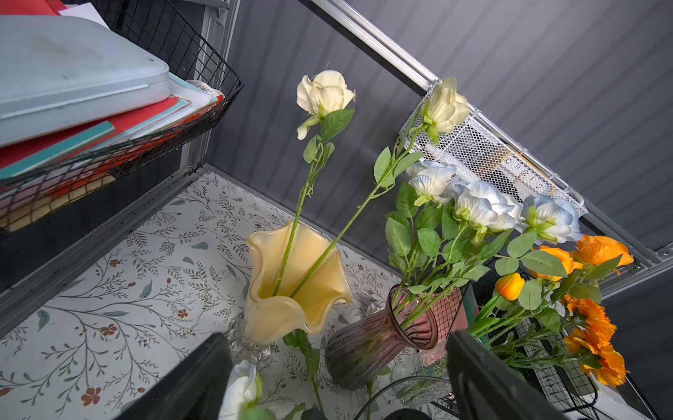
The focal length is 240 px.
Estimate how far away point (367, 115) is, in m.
0.565
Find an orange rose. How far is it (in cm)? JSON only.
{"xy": [571, 264], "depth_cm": 38.7}
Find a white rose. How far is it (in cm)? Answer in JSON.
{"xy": [323, 95], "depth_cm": 31.6}
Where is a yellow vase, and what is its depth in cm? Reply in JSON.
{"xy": [279, 314], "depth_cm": 27.9}
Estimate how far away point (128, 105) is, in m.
0.187
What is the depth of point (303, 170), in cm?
65.2
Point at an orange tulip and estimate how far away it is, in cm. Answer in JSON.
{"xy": [510, 283], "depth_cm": 39.7}
